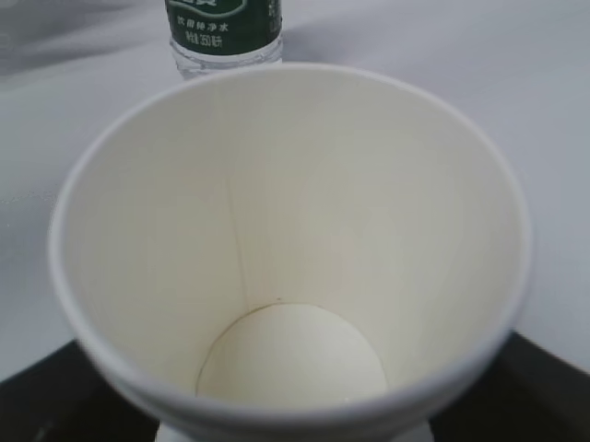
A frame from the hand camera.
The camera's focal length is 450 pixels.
* **direct distance the surface at (314, 329)–the surface at (19, 67):** 301 mm
* **viewer distance to the surface at (19, 28):** 382 mm
* **distance from camera to the surface at (19, 67):** 327 mm
* **the surface at (10, 157) or the surface at (24, 99) in front:** the surface at (10, 157)
* **the surface at (136, 15) z distance from camera:** 399 mm
* **the surface at (475, 93) distance from lens:** 291 mm
* **the surface at (314, 329) distance from lens:** 159 mm
* **distance between the surface at (10, 157) and the surface at (19, 28):** 202 mm
